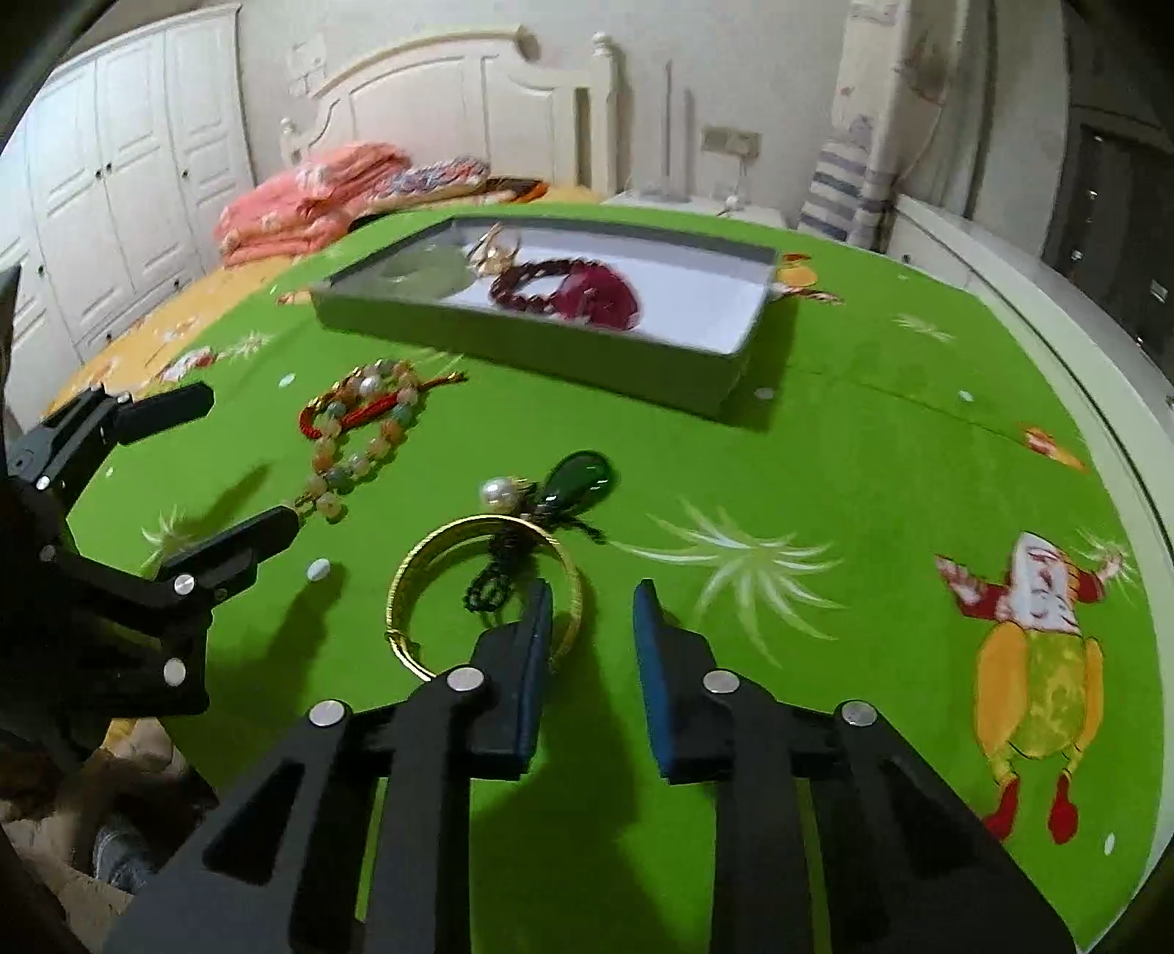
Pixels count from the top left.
* **the green pendant at 580,478 aperture needed:** 2.0 cm
* **distance camera to the pearl at 503,492:** 15.6 cm
* **measured distance the green pendant at 580,478 to the pearl at 503,492:** 2.9 cm
* **the green pendant at 580,478 longest dimension:** 3.2 cm
* **the green cartoon cloth at 792,528 range from camera:** 15.1 cm
